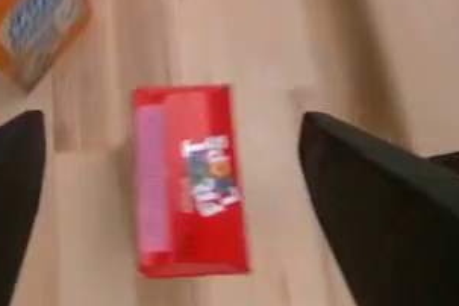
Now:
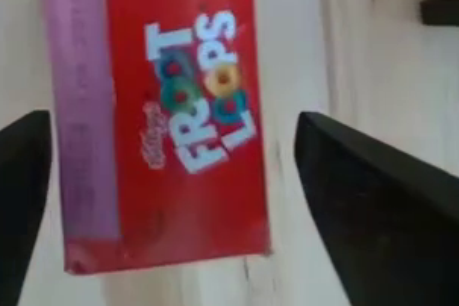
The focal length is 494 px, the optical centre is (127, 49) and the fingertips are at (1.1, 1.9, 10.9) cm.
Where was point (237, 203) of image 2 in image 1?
[229, 237]
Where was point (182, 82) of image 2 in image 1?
[200, 168]
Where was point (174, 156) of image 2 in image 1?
[197, 206]
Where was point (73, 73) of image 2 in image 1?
[146, 163]
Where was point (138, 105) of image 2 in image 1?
[178, 179]
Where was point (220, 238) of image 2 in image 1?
[223, 257]
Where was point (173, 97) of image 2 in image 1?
[196, 176]
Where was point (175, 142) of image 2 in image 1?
[197, 199]
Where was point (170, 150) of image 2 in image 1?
[194, 203]
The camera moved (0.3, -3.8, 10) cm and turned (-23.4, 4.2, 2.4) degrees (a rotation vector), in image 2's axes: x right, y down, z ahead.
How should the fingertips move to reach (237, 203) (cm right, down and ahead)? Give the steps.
Same point in image 1: (229, 237)
Lens distortion: small
With the camera's turn undone = (229, 237) rotated by (23.4, -4.2, -2.4) degrees = (189, 23)
Disparity in y = 23 - 203 = -180 px
Pixels from centre = 23 - 49 = -26 px
Depth = (focal length · move down - pixels from centre · move ahead) / disparity = (494 · (-3.8) - (-26) · 10) / (-180) = (-1877.2 - (-260)) / (-180) = -1617.2 / (-180) = 9.0 cm
Right of the camera = (x - centre x) · depth / focal length = (237 - 127) · 9.0 / 494 = 2.0 cm
Down from the camera = (y - centre y) · depth / focal length = (203 - 49) · 9.0 / 494 = 2.8 cm
From the fingertips = (right, down, depth) - fingertips = (2.0, 2.8, 9.0) - (1.1, 1.9, 10.9) = (0.9, 0.9, -1.9) cm
Between the fingers? yes
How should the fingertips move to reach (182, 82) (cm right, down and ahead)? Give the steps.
Same point in image 1: (200, 168)
Lens distortion: small
With the camera's turn undone = (200, 168) rotated by (23.4, -4.2, -2.4) degrees = (163, -39)
Disparity in y = -39 - 82 = -121 px
Pixels from centre = -39 - 49 = -88 px
Depth = (focal length · move down - pixels from centre · move ahead) / disparity = (494 · (-3.8) - (-88) · 10) / (-121) = (-1877.2 - (-880)) / (-121) = -997.2 / (-121) = 8.2 cm
Right of the camera = (x - centre x) · depth / focal length = (182 - 127) · 8.2 / 494 = 0.9 cm
Down from the camera = (y - centre y) · depth / focal length = (82 - 49) · 8.2 / 494 = 0.5 cm
From the fingertips = (right, down, depth) - fingertips = (0.9, 0.5, 8.2) - (1.1, 1.9, 10.9) = (-0.2, -1.4, -2.7) cm
Between the fingers? no
